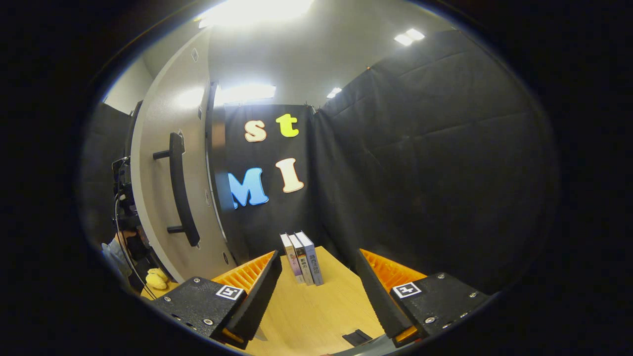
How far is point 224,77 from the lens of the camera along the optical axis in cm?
149.8

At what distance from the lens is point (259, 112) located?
113.7 cm

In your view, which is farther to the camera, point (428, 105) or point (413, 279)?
point (428, 105)

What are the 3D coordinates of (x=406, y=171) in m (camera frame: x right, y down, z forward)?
(0.391, -0.049, 0.605)

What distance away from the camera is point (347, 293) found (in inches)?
16.54

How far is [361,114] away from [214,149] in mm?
756

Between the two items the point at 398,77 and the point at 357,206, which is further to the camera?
the point at 357,206

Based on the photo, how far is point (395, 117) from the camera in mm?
607

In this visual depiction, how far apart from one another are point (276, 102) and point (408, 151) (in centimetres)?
274.0

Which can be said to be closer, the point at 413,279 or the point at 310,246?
the point at 413,279

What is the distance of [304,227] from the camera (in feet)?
3.39

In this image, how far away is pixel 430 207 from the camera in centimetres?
51.2

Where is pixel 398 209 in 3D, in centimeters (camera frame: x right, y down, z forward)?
(37.8, 14.6, 65.2)

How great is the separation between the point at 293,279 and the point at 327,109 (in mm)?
1234

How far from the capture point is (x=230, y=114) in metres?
1.04

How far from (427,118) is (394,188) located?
15.35 inches

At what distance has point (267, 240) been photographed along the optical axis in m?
0.94

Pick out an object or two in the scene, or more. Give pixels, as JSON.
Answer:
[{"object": "wooden tabletop", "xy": [316, 311]}]
